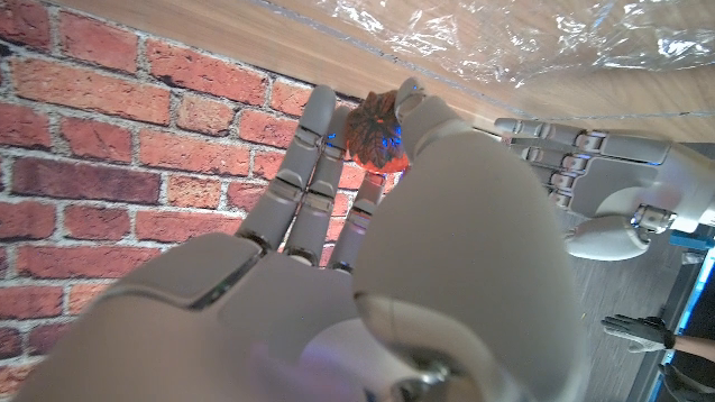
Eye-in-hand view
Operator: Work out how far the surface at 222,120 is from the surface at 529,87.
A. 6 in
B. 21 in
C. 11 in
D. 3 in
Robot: B
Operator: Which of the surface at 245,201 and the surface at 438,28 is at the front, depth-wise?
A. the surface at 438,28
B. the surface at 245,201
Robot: A
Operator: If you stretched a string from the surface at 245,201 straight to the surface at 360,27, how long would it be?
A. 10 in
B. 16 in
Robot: B
